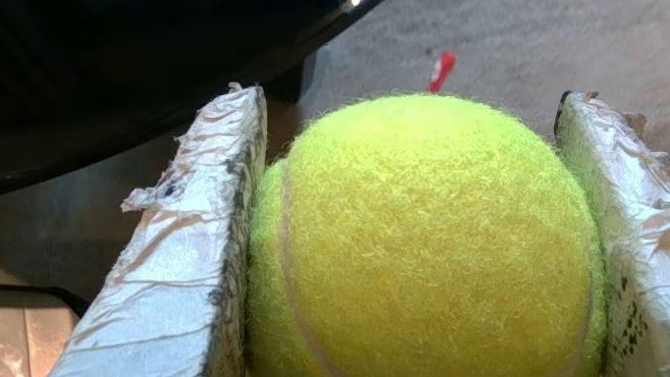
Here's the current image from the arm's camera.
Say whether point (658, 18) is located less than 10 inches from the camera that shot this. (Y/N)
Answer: N
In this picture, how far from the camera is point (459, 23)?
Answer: 32.2 inches
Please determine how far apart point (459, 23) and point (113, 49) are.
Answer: 23.4 inches
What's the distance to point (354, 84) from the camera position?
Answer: 31.1 inches
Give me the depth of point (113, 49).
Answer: 12.2 inches
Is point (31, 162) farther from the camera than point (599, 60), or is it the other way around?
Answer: Point (599, 60)
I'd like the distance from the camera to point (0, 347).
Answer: 16.9 inches
